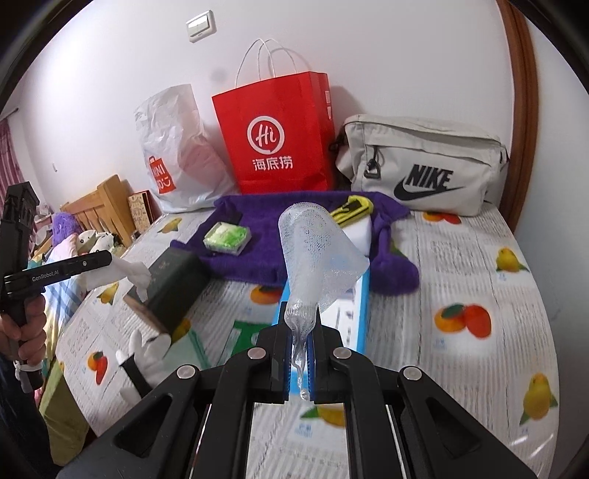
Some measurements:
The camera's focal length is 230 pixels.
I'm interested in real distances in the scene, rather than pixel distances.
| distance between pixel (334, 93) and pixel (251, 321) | 499 mm |
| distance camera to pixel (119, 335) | 272 mm |
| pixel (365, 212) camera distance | 335 mm |
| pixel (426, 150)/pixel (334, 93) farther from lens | Pixel (334, 93) |
